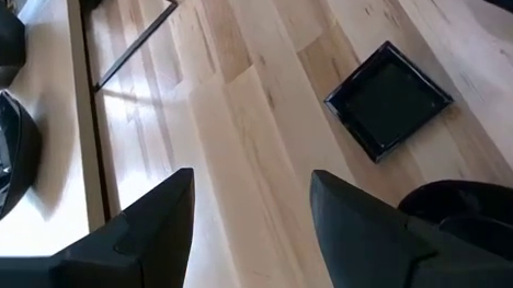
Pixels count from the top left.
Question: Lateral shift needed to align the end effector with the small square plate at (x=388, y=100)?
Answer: Probably 11 centimetres to the right.

